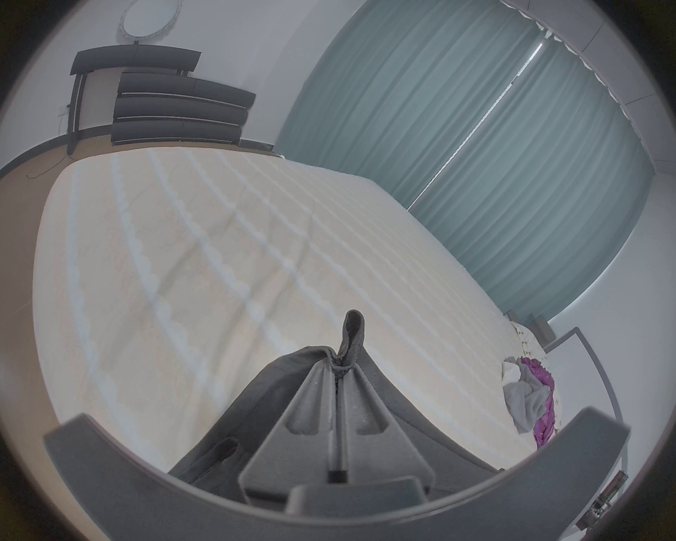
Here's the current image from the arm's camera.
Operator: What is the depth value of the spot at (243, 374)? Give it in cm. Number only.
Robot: 13.4
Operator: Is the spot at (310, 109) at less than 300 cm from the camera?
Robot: Yes
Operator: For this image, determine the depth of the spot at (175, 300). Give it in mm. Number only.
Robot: 135
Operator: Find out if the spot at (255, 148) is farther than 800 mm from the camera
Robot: Yes
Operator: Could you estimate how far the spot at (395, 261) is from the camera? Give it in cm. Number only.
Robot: 45.5
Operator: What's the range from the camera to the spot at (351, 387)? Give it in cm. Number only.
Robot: 6.9
